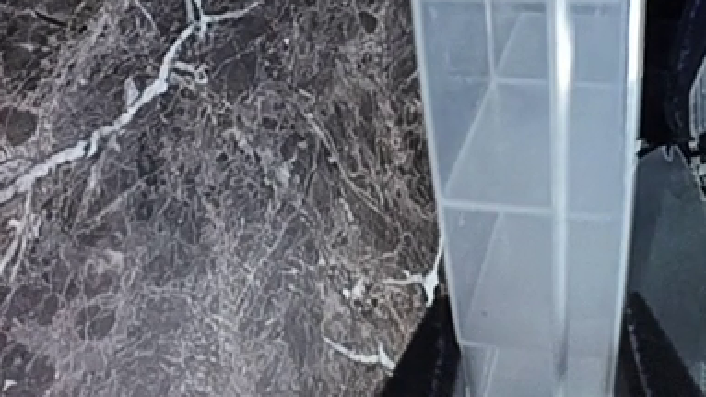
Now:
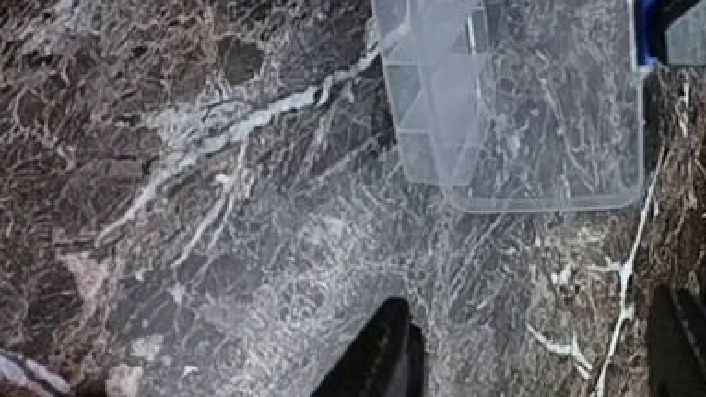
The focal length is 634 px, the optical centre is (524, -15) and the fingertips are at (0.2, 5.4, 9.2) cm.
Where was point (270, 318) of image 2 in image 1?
[70, 338]
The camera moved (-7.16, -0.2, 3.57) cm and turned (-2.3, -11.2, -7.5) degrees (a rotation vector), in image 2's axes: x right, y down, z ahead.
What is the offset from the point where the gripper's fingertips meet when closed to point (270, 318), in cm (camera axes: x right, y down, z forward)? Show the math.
Match in image 1: (70, 338)
Lens distortion: too large to triangulate
Depth ≈ 17.7 cm
Right of the camera ≈ -8.4 cm
Down from the camera ≈ 10.9 cm
From the fingertips = (right, down, depth) − fingertips = (-8.4, 10.9, 17.7) − (0.2, 5.4, 9.2) = (-8.6, 5.5, 8.5) cm
Between the fingers? no
